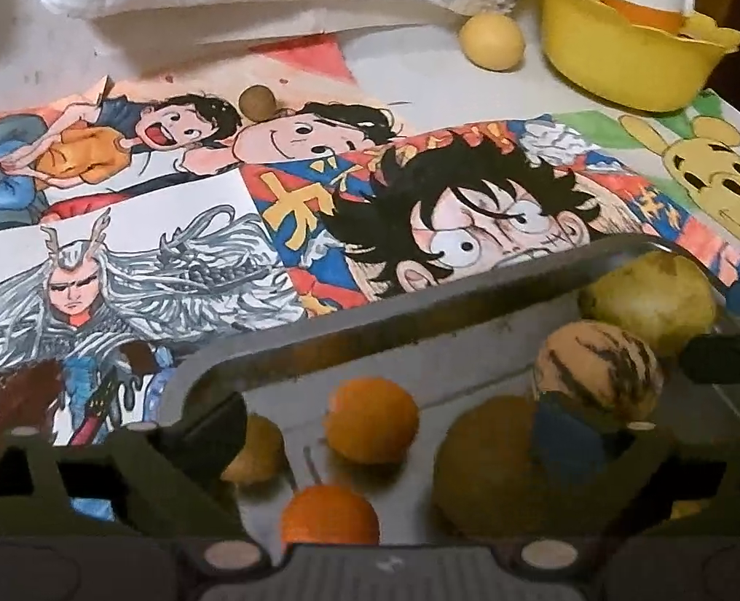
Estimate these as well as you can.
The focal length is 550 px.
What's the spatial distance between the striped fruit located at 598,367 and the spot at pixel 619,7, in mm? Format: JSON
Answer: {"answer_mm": 380}
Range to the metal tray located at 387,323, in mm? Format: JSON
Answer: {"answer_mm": 244}
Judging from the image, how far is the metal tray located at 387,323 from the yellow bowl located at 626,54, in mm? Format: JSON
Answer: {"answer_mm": 332}
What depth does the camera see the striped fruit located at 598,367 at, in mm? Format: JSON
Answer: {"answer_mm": 188}
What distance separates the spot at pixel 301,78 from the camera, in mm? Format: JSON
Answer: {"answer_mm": 418}
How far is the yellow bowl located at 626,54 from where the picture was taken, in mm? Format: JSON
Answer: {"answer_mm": 384}
